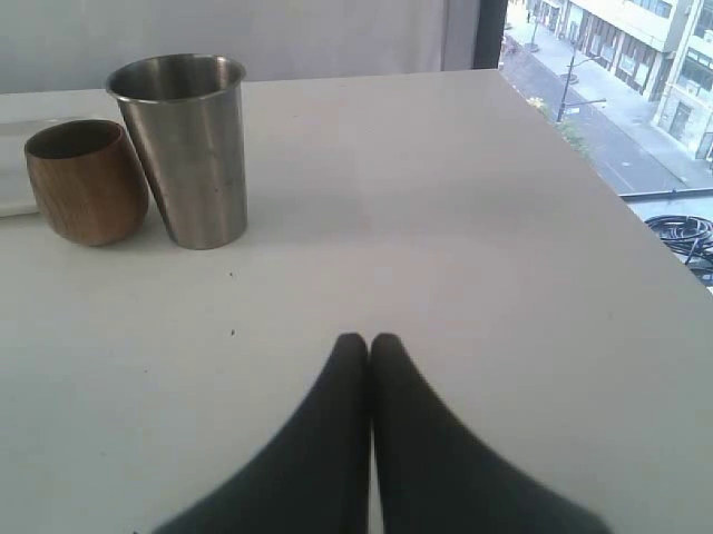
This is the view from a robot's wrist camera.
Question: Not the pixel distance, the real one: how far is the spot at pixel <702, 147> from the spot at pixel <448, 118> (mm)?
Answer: Around 1686 millimeters.

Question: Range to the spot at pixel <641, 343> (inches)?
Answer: 13.6 inches or so.

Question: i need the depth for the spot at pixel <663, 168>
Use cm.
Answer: Somewhere near 191.8 centimeters.

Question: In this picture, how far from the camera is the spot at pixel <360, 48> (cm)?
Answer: The depth is 77.4 centimeters.

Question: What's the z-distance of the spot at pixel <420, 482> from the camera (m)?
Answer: Roughly 0.066 meters.

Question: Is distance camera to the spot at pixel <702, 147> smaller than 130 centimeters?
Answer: no

